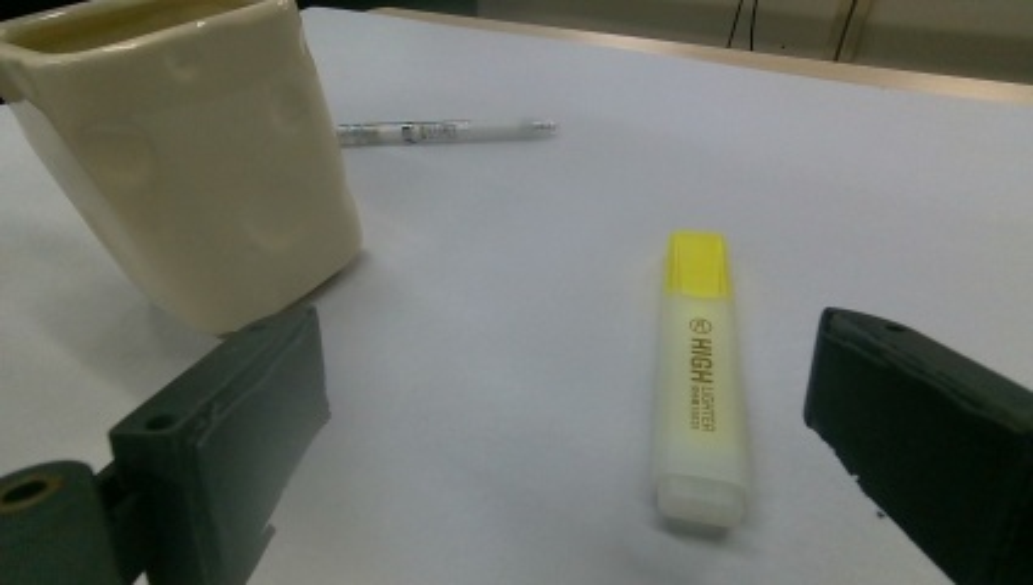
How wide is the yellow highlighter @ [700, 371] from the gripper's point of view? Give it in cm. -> 2.4 cm
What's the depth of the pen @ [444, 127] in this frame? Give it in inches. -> 12.6 in
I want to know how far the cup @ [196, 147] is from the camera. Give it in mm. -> 159 mm
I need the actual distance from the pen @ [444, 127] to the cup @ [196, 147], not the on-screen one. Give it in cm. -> 17.8 cm
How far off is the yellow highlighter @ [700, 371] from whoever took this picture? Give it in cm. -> 16.1 cm
